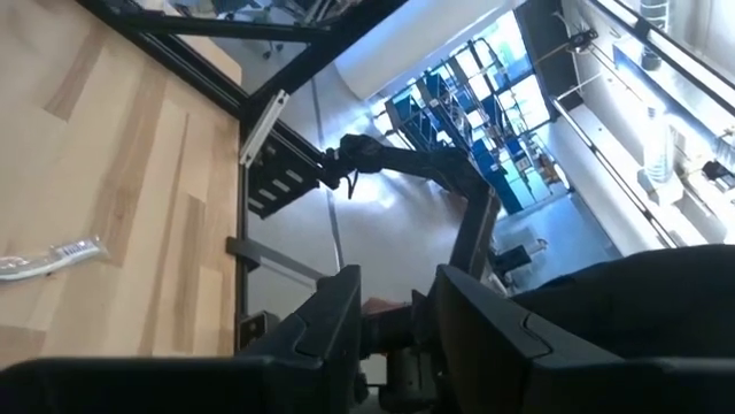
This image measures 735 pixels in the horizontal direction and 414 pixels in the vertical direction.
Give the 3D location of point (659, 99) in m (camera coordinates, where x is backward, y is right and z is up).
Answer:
(-3.286, 2.591, 0.992)

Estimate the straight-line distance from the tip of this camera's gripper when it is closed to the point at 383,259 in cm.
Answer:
296.9

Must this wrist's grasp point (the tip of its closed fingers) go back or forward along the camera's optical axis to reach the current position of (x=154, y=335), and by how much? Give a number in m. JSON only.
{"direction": "forward", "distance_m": 0.260}

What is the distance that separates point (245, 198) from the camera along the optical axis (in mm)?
601

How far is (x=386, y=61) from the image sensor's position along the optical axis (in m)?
4.463

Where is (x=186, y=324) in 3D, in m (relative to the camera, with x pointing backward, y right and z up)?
(-0.403, -0.200, -0.125)

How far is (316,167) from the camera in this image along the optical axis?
32.48 inches

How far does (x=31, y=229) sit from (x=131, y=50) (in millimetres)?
341

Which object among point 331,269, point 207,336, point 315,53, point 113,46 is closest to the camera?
point 207,336

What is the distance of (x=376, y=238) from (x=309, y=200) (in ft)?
2.710

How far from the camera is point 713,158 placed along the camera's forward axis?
116.03 inches

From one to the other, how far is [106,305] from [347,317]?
1.212 ft

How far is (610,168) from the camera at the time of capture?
4.546m

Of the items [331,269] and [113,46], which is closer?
[113,46]

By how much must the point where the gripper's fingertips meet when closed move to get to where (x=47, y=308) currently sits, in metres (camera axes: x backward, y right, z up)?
(-0.196, -0.278, -0.063)

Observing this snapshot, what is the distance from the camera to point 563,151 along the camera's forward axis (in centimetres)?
494.6

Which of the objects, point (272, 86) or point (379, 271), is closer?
point (272, 86)

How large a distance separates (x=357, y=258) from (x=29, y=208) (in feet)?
7.898

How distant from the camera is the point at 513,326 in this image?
0.069 meters

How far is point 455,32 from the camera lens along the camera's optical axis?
13.956 ft

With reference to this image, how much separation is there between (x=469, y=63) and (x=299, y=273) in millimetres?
3798

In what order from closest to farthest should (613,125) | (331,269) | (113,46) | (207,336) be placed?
(207,336) < (113,46) < (331,269) < (613,125)

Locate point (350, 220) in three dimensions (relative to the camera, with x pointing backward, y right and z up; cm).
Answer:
(-293.5, -15.0, -7.6)

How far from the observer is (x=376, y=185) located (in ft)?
12.546

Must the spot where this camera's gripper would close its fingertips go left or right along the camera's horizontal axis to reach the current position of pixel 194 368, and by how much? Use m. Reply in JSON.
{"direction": "left", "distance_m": 0.026}

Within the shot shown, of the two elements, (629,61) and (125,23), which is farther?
(629,61)

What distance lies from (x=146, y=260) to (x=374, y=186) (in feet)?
11.143
